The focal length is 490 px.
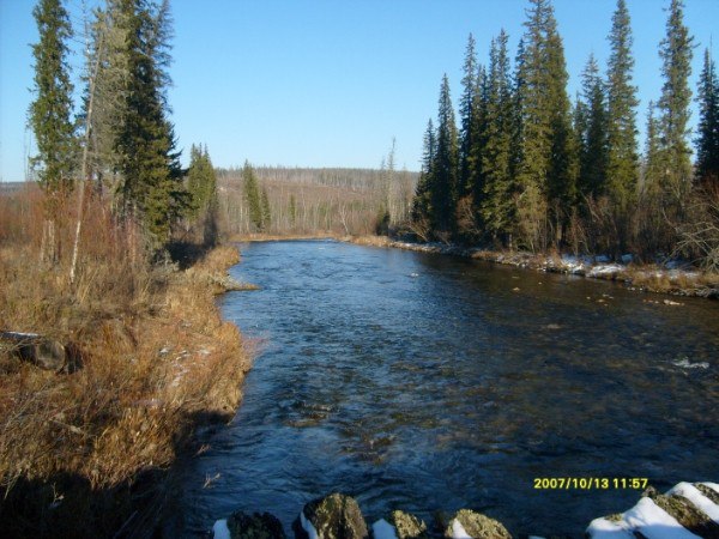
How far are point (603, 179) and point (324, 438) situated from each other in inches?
1369

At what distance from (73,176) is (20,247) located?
8.97ft

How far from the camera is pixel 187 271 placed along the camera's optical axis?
23859 millimetres

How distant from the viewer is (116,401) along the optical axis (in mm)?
7223

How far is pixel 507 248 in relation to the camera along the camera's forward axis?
41.2 meters

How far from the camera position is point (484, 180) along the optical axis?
1738 inches

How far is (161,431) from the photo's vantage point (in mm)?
6926

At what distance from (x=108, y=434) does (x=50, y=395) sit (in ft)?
2.95

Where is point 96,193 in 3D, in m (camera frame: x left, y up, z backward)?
(9.11, 2.64, -16.98)

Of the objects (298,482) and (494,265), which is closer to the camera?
(298,482)

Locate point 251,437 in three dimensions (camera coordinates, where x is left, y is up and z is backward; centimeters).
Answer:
(180, -280, -814)

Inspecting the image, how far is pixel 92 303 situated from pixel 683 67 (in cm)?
4279

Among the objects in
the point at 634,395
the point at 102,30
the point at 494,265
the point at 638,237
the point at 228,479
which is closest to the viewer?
the point at 228,479

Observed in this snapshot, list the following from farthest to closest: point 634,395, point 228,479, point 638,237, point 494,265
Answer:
1. point 494,265
2. point 638,237
3. point 634,395
4. point 228,479

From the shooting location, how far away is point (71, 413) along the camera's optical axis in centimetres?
639

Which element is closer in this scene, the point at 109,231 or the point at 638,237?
the point at 109,231

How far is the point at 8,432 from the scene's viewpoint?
511cm

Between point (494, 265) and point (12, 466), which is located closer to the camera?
point (12, 466)

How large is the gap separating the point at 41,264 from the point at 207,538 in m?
10.2

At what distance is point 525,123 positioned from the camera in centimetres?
3728

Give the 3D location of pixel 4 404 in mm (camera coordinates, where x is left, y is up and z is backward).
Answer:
(4331, -1643, -5977)

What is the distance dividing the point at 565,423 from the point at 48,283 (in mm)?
11809

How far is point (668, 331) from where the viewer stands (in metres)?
15.6
